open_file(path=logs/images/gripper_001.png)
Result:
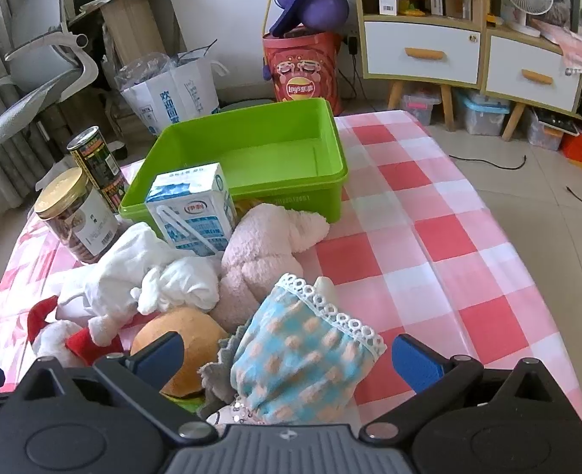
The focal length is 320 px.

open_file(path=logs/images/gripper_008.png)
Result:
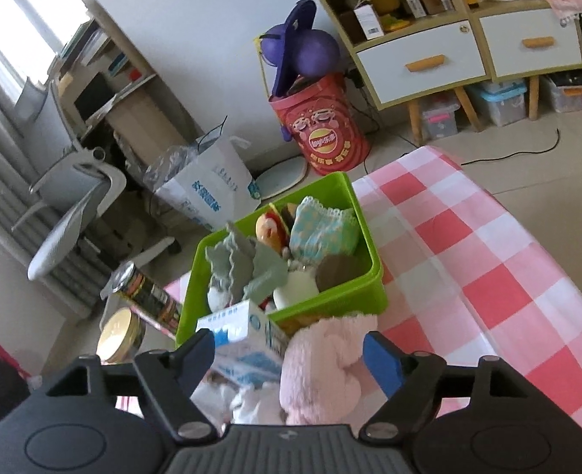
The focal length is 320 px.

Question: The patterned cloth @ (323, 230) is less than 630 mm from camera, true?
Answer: Yes

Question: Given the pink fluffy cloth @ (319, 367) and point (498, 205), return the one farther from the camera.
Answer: point (498, 205)

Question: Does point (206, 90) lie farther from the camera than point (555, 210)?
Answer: Yes

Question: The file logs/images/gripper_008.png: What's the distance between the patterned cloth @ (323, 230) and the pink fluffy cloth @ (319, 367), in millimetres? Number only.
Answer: 171

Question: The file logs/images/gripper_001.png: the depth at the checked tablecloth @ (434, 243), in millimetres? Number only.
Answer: 303

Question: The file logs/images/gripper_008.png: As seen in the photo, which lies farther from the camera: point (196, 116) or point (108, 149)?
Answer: point (196, 116)

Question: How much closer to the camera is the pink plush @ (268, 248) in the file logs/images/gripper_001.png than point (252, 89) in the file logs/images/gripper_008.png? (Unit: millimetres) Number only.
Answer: 971

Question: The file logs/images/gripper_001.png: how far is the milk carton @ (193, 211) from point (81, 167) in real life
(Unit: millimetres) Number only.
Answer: 247

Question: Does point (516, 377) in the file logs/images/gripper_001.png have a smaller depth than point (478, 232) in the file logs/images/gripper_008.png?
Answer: Yes

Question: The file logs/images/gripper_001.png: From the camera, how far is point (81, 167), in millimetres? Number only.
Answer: 367

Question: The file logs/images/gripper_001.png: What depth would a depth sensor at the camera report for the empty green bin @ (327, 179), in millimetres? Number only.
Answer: 294

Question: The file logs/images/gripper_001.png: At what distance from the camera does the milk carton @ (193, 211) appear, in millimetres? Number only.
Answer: 259

